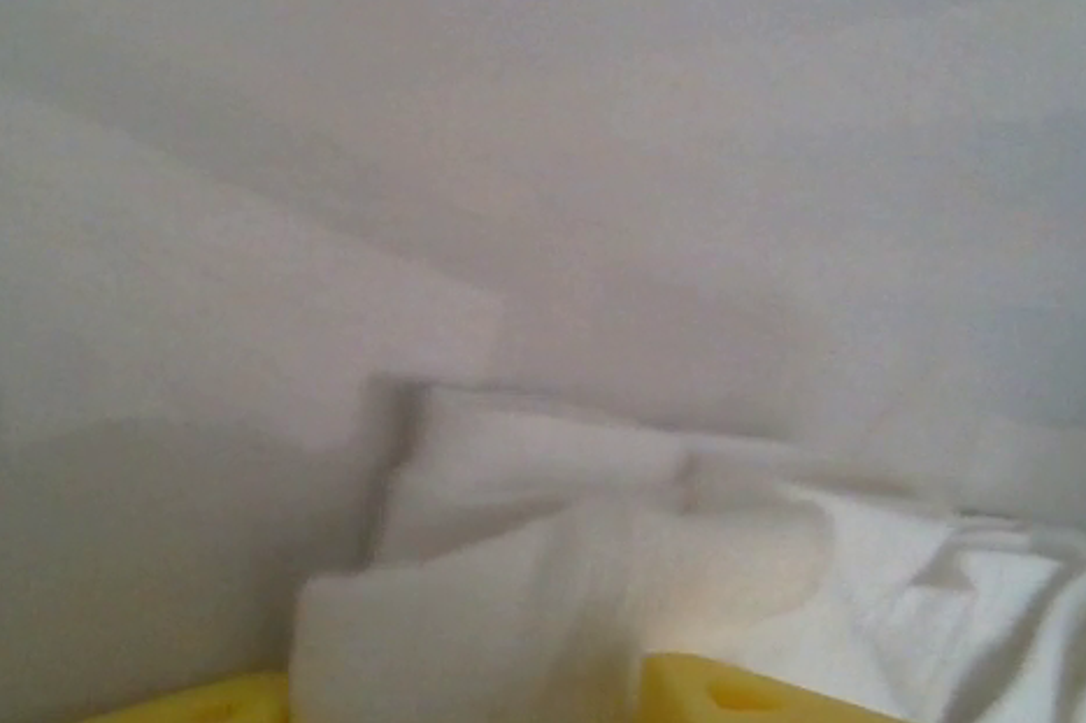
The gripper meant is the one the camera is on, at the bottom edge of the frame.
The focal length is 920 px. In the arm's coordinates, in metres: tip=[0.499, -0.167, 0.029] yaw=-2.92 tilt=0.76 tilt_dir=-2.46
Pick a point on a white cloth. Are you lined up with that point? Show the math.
White cloth: at (556, 545)
Spot straight below the gripper: (472, 699)
Offset right in the image ≈ 0.009 m
Offset up in the image ≈ 0.015 m
Image right, in the arm's axes = (cos(yaw), sin(yaw)) = (cos(-2.92), sin(-2.92)) = (-0.976, -0.220)
Image up, in the arm's axes = (-sin(yaw), cos(yaw)) = (0.220, -0.976)
Move = offset right × image right + offset up × image up = 0.009 × (-0.976, -0.220) + 0.015 × (0.220, -0.976) = (-0.005, -0.017) m
Goal = tip + move = (0.499, -0.167) + (-0.005, -0.017) = (0.494, -0.184) m
Distance to move = √((-0.005)² + (-0.017)²) = 0.018 m
Lined up (within 0.02 m)? 0.018 < 0.02, so yes
